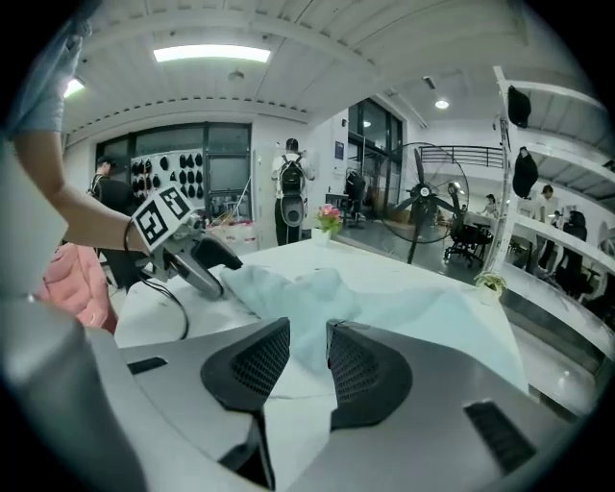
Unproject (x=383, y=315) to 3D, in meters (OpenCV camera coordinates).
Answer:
(0.131, 0.117, 0.223)

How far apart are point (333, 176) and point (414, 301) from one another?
3.730 m

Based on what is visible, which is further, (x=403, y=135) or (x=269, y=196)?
(x=403, y=135)

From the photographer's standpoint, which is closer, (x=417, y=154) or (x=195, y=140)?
(x=417, y=154)

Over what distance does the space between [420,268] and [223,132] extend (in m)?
3.741

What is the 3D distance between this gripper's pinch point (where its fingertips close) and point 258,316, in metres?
0.140

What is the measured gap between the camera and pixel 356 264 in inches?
16.26

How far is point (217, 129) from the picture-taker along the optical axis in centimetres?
217.5

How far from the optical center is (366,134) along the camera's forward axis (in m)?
3.797

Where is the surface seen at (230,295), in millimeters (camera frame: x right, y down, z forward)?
(-152, 91, 255)

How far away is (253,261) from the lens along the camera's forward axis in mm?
401

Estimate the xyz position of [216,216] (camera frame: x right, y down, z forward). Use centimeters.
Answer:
(-192.6, -67.2, 271.5)

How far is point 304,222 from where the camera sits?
299.7 centimetres

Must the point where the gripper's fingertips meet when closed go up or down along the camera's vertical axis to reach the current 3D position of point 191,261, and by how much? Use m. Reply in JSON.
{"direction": "up", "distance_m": 0.032}

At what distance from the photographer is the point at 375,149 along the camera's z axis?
13.447 feet

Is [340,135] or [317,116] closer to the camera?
[317,116]

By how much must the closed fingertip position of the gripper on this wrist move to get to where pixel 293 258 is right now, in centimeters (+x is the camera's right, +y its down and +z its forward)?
(-3.8, -2.4, 33.5)

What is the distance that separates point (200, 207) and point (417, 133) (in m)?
8.162

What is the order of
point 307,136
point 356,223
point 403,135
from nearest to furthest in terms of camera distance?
point 307,136 < point 356,223 < point 403,135

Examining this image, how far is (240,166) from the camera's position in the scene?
2662mm

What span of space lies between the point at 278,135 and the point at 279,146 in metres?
0.618

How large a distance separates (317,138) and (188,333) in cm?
387.5

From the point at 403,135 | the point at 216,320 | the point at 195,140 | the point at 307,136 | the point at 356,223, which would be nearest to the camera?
the point at 216,320

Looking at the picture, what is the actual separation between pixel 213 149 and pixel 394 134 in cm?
623.5

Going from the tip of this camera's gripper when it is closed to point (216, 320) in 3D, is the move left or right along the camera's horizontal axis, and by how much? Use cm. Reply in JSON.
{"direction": "left", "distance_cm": 13.9}

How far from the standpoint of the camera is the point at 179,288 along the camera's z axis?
0.249 metres

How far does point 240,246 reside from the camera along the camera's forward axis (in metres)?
2.537
